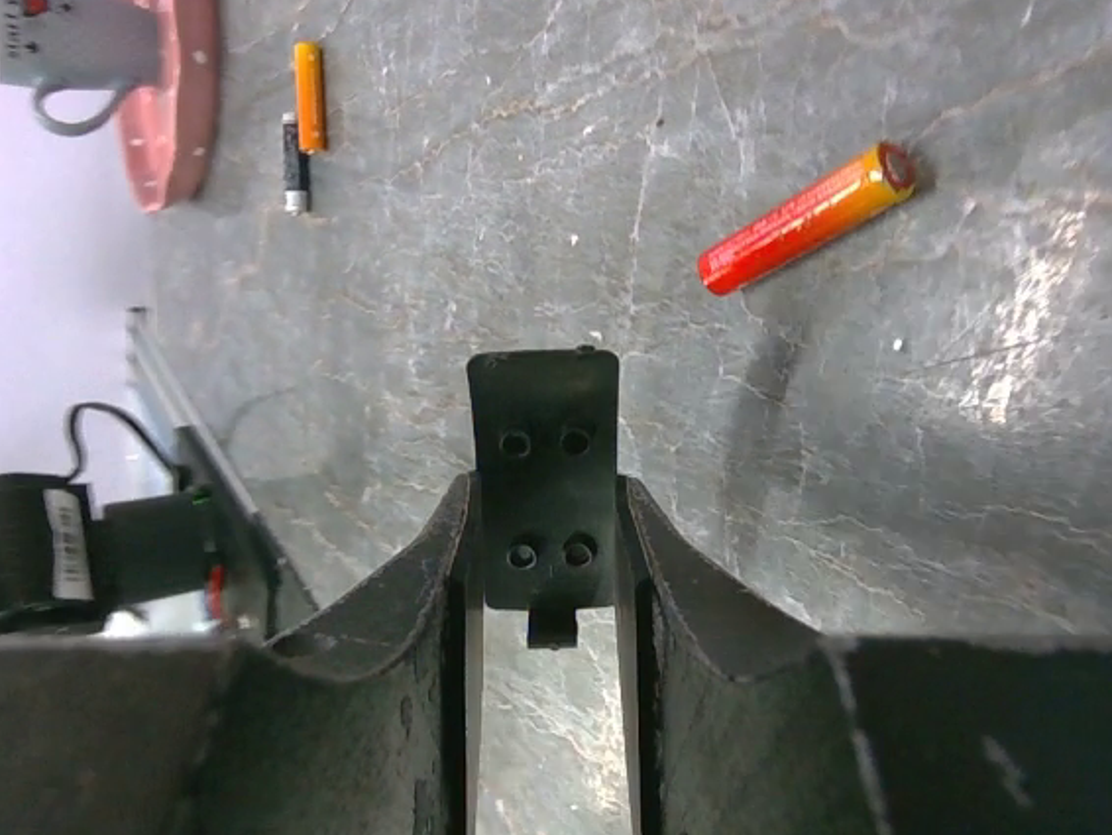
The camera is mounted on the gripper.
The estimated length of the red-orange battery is 43 mm.
